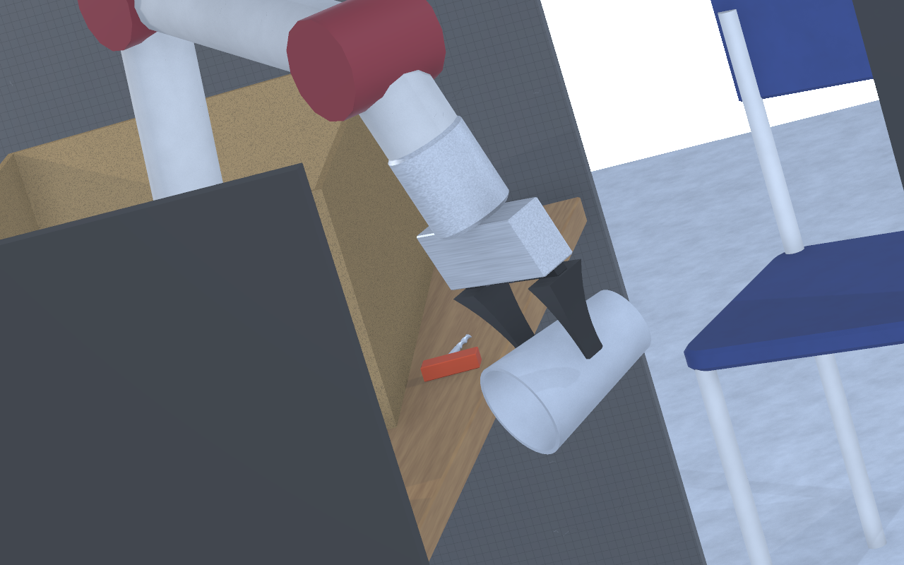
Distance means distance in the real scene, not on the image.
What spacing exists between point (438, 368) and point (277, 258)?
51.8 centimetres

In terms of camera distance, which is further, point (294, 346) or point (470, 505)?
point (470, 505)

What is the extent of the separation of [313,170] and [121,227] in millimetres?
941

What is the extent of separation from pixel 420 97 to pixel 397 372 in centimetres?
76.6

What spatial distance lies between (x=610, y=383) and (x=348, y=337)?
11.10 inches

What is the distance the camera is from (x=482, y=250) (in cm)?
225.0

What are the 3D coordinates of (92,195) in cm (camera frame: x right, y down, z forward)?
(-37.2, -9.0, 344.3)

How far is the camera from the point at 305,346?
8.183ft

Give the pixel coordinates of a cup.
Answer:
(561,375)

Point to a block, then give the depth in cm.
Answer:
(450,364), 297.0 cm

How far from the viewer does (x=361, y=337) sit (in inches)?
112.13

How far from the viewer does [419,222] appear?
132.40 inches

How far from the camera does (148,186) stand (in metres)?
3.44

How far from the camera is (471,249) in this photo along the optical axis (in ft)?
7.42

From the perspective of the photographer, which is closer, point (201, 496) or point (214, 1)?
point (214, 1)

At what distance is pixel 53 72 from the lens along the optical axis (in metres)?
3.57

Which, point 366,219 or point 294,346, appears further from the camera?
point 366,219

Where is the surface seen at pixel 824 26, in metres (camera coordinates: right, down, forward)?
(0.514, -0.353, 4.581)

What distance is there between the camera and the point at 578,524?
362.5 cm
